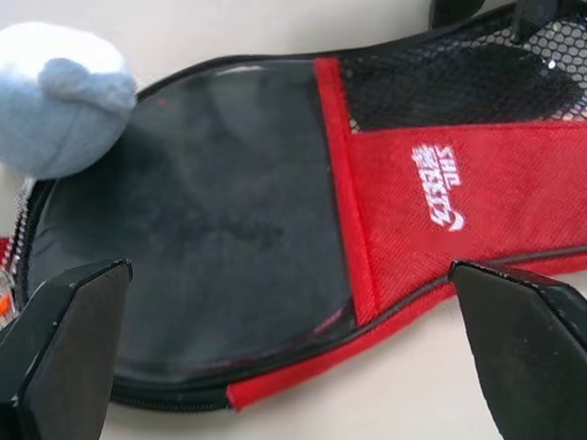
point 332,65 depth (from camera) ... 230 millimetres
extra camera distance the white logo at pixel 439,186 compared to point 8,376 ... 139 millimetres
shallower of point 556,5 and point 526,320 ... point 526,320
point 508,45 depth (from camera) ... 226 millimetres
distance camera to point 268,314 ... 177 millimetres
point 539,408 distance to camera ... 76 millimetres
